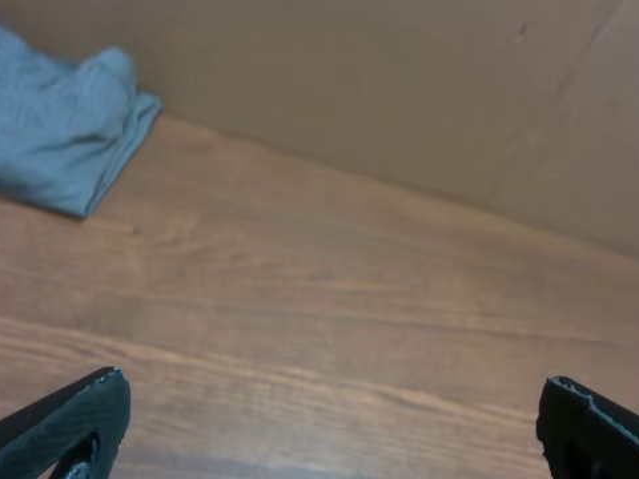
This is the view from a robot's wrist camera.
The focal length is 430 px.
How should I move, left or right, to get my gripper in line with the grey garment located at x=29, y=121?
Left.
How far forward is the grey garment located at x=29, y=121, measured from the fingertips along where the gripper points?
12.1 inches.
